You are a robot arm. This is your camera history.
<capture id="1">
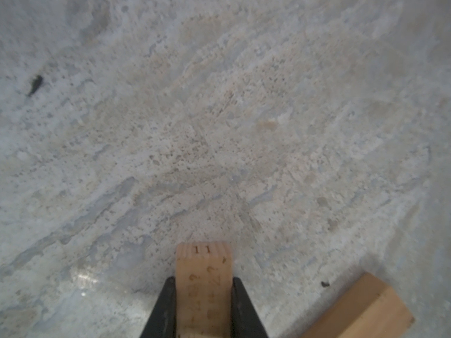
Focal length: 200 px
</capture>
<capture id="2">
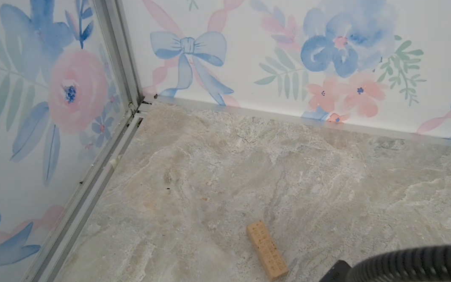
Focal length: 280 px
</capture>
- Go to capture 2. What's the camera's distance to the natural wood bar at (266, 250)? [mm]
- Around 352 millimeters.
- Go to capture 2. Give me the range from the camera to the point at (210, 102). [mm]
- Around 607 millimeters.
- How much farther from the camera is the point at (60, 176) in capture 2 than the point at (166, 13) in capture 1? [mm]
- 361 millimeters.
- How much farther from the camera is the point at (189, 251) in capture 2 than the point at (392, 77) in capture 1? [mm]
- 257 millimeters.
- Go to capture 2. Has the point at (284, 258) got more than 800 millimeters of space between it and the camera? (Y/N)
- N.
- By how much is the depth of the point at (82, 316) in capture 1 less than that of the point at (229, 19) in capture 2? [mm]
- 412 millimeters.
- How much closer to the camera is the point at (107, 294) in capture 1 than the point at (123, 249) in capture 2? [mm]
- 284 millimeters.
